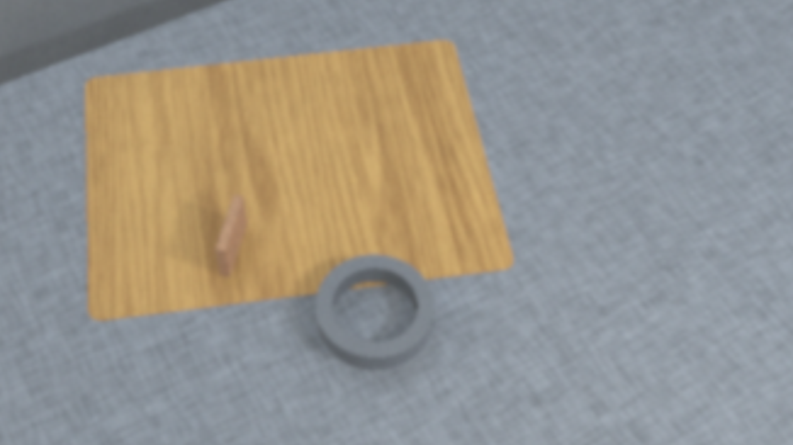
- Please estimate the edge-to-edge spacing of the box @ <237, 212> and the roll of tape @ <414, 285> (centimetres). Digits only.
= 8.7
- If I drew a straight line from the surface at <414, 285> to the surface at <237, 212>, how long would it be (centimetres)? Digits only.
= 17.4
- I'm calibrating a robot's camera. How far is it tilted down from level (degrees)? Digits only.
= 55
